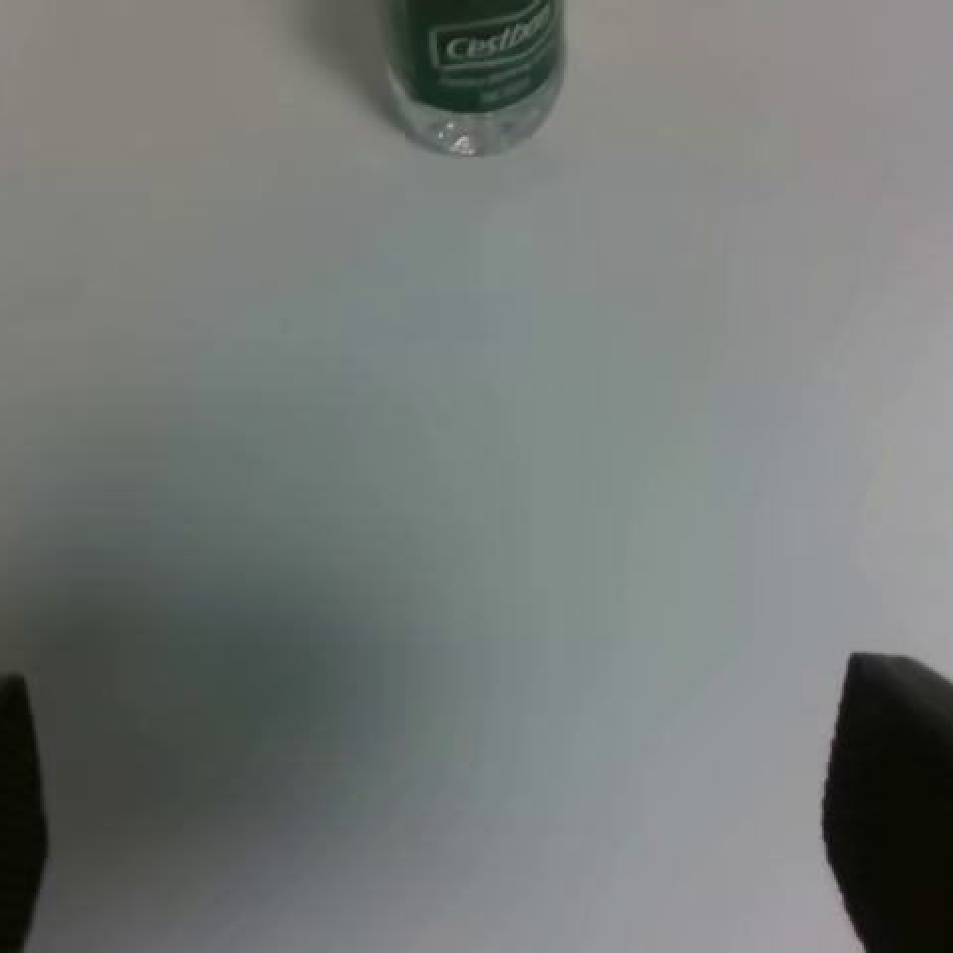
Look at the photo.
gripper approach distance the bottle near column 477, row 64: 0.30 m.
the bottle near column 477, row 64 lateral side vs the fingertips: Right.
